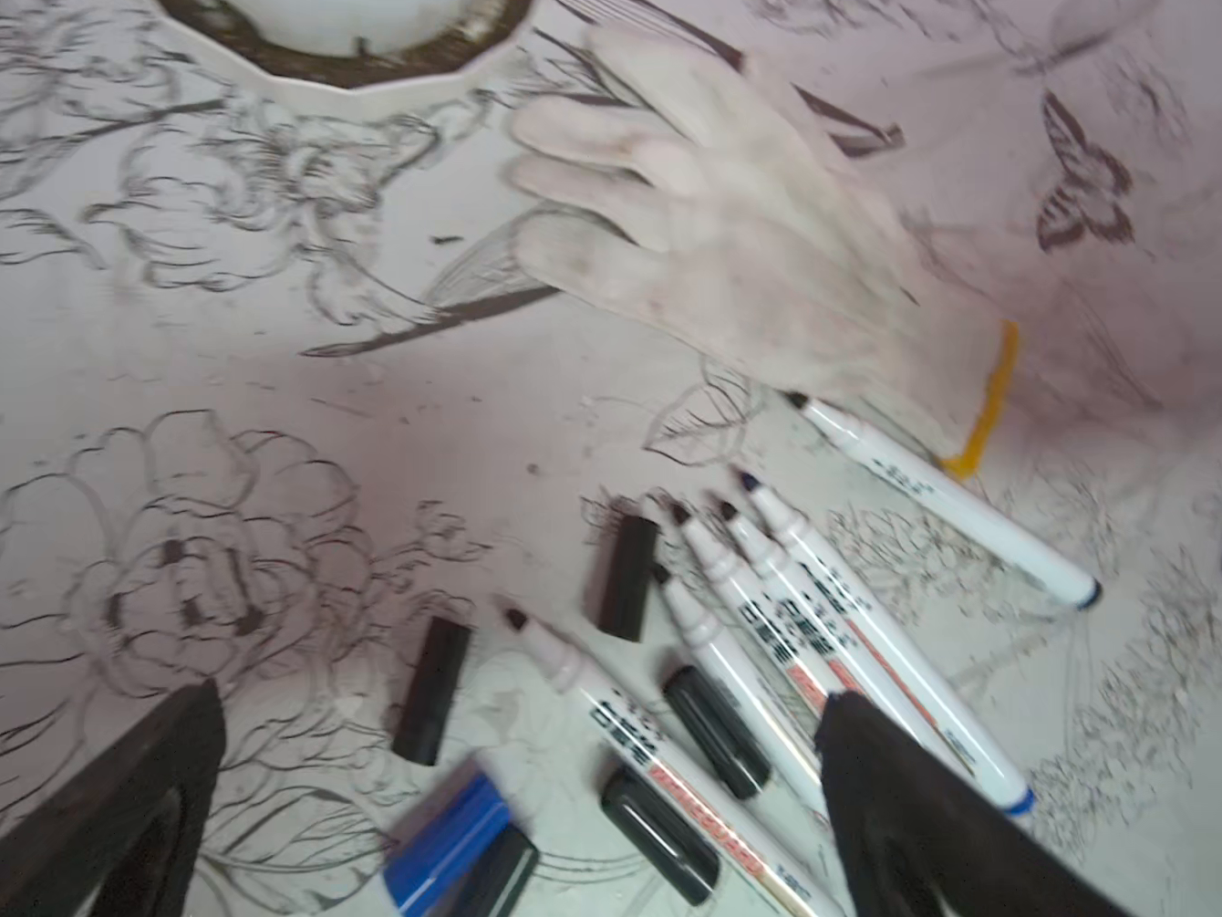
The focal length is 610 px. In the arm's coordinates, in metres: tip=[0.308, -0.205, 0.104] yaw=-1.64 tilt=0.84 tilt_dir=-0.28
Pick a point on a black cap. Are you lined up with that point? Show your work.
Black cap: pixel (445, 640)
Where the gripper would land if lowered vertically: (458, 675)
Offset right in the image: about -0.004 m
Offset up in the image: about 0.008 m
Image right, in the arm's axes = (cos(yaw), sin(yaw)) = (cos(-1.64), sin(-1.64)) = (-0.069, -0.998)
Image up, in the arm's axes = (-sin(yaw), cos(yaw)) = (0.998, -0.069)
Move = offset right * image right + offset up * image up = -0.004 * (-0.069, -0.998) + 0.008 * (0.998, -0.069) = (0.008, 0.003) m
Target = tip + move = (0.308, -0.205) + (0.008, 0.003) = (0.316, -0.202) m
Distance to move = sqrt(0.008^2 + 0.003^2) = 0.009 m
Lined up (within 0.02 m)? 0.009 < 0.02, so yes
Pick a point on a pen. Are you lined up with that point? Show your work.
Pen: pixel (846, 431)
Where the gripper would land if lowered vertically: (458, 675)
Offset right in the image: about 0.138 m
Offset up in the image: about 0.073 m
Image right, in the arm's axes = (cos(yaw), sin(yaw)) = (cos(-1.64), sin(-1.64)) = (-0.069, -0.998)
Image up, in the arm's axes = (-sin(yaw), cos(yaw)) = (0.998, -0.069)
Move = offset right * image right + offset up * image up = 0.138 * (-0.069, -0.998) + 0.073 * (0.998, -0.069) = (0.063, -0.143) m
Target = tip + move = (0.308, -0.205) + (0.063, -0.143) = (0.371, -0.348) m
Distance to move = sqrt(0.063^2 + (-0.143)^2) = 0.156 m
Lined up (within 0.02 m)? 0.156 >= 0.02, so no
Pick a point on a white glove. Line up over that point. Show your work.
White glove: pixel (767, 264)
Where the gripper would land if lowered vertically: (458, 675)
Offset right in the image: about 0.115 m
Offset up in the image: about 0.133 m
Image right, in the arm's axes = (cos(yaw), sin(yaw)) = (cos(-1.64), sin(-1.64)) = (-0.069, -0.998)
Image up, in the arm's axes = (-sin(yaw), cos(yaw)) = (0.998, -0.069)
Move = offset right * image right + offset up * image up = 0.115 * (-0.069, -0.998) + 0.133 * (0.998, -0.069) = (0.125, -0.124) m
Target = tip + move = (0.308, -0.205) + (0.125, -0.124) = (0.433, -0.329) m
Distance to move = sqrt(0.125^2 + (-0.124)^2) = 0.176 m
Lined up already (within 0.02 m)? 0.176 >= 0.02, so no
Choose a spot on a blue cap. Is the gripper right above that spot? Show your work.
Blue cap: pixel (445, 849)
Where the gripper would land if lowered vertically: (458, 675)
Offset right in the image: about -0.002 m
Offset up in the image: about -0.039 m
Image right, in the arm's axes = (cos(yaw), sin(yaw)) = (cos(-1.64), sin(-1.64)) = (-0.069, -0.998)
Image up, in the arm's axes = (-sin(yaw), cos(yaw)) = (0.998, -0.069)
Move = offset right * image right + offset up * image up = -0.002 * (-0.069, -0.998) + (-0.039) * (0.998, -0.069) = (-0.039, 0.005) m
Target = tip + move = (0.308, -0.205) + (-0.039, 0.005) = (0.269, -0.200) m
Distance to move = sqrt((-0.039)^2 + 0.005^2) = 0.039 m
Lined up (within 0.02 m)? 0.039 >= 0.02, so no
